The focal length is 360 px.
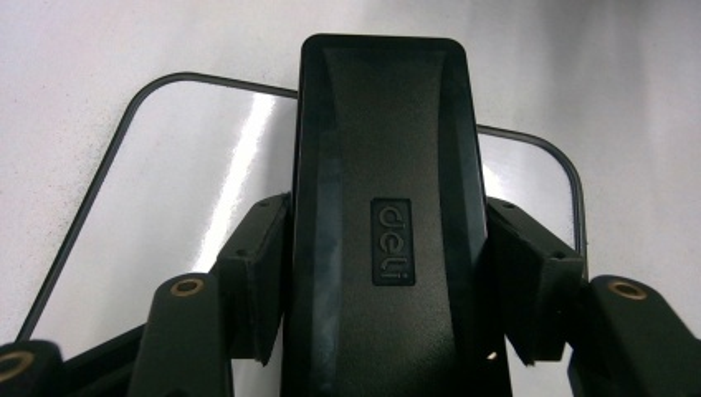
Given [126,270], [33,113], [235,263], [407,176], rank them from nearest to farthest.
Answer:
[235,263]
[407,176]
[126,270]
[33,113]

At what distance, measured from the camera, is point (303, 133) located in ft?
0.29

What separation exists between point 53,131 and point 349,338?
13.5cm

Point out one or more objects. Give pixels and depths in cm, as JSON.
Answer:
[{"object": "box", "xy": [384, 166], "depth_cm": 8.5}]

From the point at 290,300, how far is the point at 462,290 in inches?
1.42

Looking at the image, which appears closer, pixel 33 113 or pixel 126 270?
pixel 126 270

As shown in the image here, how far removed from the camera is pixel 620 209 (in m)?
0.13

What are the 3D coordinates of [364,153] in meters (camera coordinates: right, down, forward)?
(0.003, -0.011, 0.086)

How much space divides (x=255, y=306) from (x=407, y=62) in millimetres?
72

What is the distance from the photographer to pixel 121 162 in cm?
12.4

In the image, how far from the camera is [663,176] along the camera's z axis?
0.435 ft

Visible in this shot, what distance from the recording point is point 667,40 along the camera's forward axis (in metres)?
0.16

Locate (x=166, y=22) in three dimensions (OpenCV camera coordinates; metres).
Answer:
(-0.078, -0.074, 0.150)

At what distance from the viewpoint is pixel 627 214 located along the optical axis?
0.415ft

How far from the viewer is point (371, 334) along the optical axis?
0.07 metres

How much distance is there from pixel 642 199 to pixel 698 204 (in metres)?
0.02

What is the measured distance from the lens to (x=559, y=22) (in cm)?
15.7

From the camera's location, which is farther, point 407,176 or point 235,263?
point 407,176
